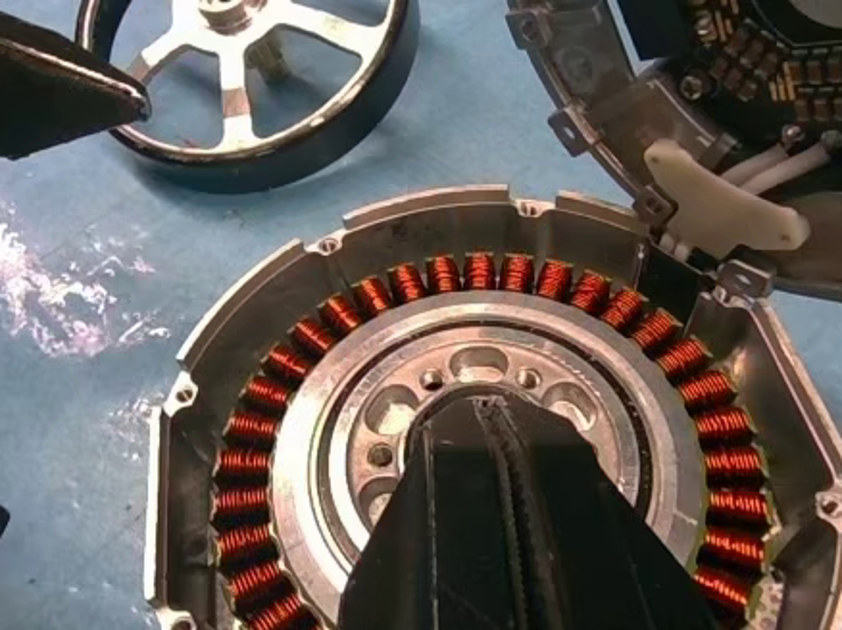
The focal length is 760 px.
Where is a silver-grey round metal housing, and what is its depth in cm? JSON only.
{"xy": [229, 0], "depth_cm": 18.4}
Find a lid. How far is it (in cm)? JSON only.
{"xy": [794, 83], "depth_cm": 9.2}
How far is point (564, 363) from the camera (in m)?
0.116
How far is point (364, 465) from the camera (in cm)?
11.3
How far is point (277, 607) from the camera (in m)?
0.104
